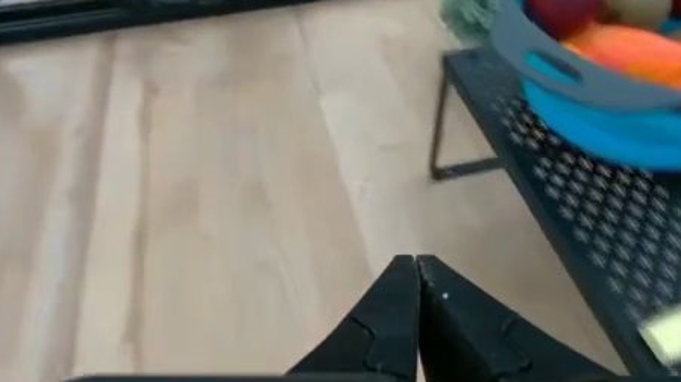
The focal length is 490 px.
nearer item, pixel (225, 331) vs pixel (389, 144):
pixel (225, 331)
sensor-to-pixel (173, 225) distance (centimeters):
45.2
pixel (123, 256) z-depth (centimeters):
43.1
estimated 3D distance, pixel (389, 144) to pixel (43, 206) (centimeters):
33.8
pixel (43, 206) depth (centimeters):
47.2
